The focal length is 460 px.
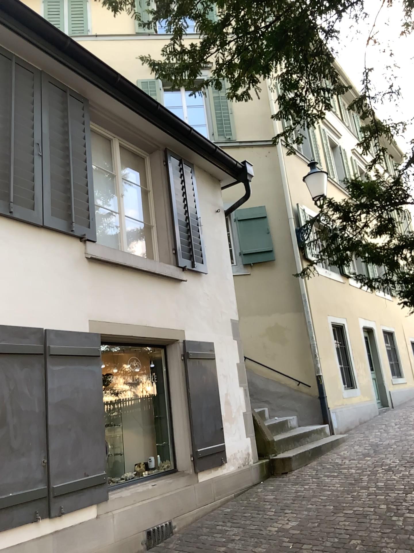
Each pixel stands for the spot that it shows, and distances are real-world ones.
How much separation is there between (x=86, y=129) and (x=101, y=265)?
4.86 ft

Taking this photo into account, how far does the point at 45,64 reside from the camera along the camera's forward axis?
14.6ft

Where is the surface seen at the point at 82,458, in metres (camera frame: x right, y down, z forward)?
(-1.04, 1.51, 3.82)

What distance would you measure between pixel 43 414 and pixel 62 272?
1.26 meters

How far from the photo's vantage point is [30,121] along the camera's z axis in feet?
13.9

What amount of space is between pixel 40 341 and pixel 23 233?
3.06 ft

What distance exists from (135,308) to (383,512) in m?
3.14

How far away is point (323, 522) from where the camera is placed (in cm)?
430

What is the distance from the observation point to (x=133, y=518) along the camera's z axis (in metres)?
4.17

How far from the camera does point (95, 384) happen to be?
4.12 m

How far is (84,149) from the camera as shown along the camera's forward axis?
4.79 m

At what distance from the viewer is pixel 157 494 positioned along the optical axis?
14.8ft

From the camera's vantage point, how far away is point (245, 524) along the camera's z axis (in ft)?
14.7

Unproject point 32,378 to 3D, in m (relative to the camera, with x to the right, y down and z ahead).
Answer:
(-1.37, 0.80, 3.61)

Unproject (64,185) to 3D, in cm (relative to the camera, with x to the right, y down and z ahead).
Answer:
(-137, -85, 444)

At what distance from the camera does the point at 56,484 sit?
3.56 metres
